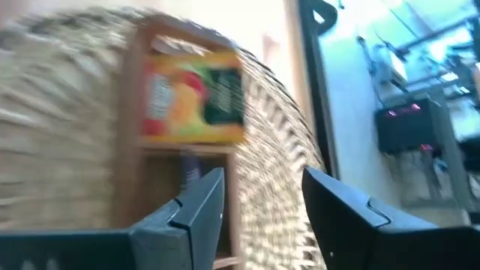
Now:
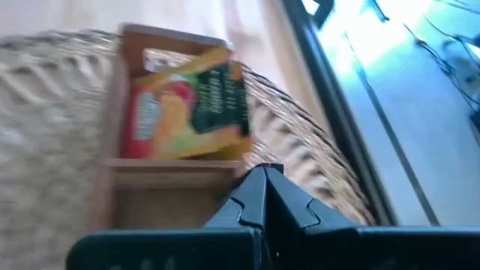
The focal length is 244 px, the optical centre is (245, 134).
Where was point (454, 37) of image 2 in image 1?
[385, 43]
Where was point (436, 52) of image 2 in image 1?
[368, 51]
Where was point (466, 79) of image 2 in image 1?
[381, 82]
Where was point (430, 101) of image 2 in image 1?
[353, 93]
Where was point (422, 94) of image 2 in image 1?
[349, 85]
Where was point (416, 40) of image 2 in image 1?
[358, 37]
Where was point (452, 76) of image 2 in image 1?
[373, 76]
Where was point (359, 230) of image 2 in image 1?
on the gripper
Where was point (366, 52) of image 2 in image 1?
hidden
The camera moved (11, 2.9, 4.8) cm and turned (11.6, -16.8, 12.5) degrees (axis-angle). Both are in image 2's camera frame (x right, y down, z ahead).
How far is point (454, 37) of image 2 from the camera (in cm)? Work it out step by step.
In image 1: (385, 43)
Lens distortion: small
Corrected for the turn = (385, 43) rotated by (-11.6, 16.8, -12.5) degrees = (462, 42)
Parallax in x = 462 - 454 = 8 px, too small to triangulate
Estimated depth: about 254.9 cm
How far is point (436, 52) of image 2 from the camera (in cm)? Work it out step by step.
In image 1: (368, 51)
Lens distortion: small
Corrected for the turn = (368, 51) rotated by (-11.6, 16.8, -12.5) degrees = (443, 56)
Parallax in x = 443 - 436 = 7 px, too small to triangulate
Estimated depth: about 243.3 cm
